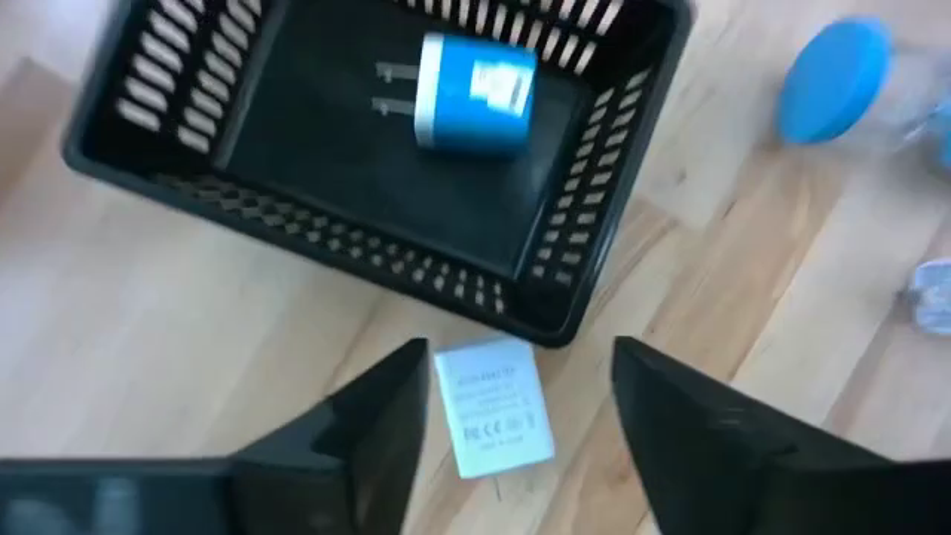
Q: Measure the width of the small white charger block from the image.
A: 0.036 m
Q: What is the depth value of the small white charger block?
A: 0.171 m
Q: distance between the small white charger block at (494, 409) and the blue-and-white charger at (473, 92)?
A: 0.108 m
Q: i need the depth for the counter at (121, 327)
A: 0.187 m
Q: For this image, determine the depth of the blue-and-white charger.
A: 0.156 m
